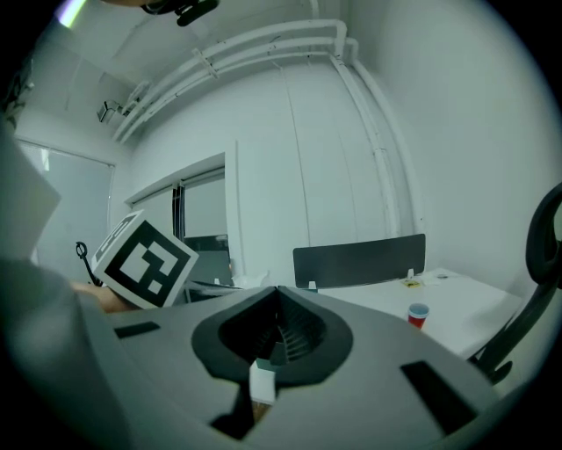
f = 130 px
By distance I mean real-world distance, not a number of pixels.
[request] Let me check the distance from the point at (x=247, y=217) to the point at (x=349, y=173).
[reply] It's about 0.745 metres.
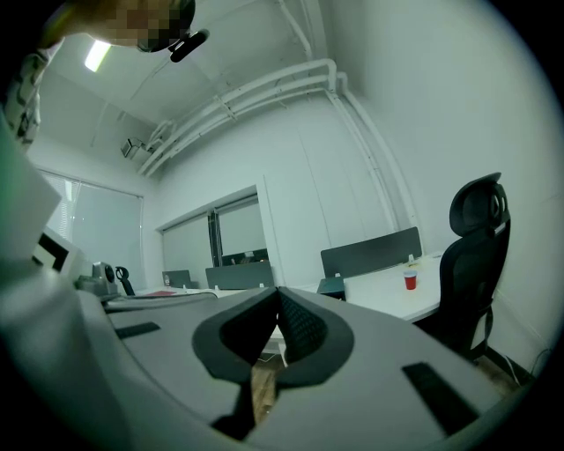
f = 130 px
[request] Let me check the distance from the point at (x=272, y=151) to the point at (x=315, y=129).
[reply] It's about 0.530 metres.
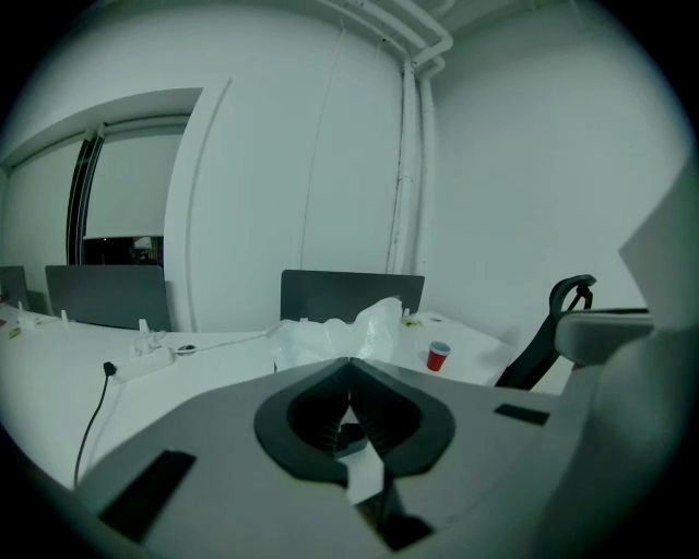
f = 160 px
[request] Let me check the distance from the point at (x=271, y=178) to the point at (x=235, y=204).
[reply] It's about 0.179 metres.
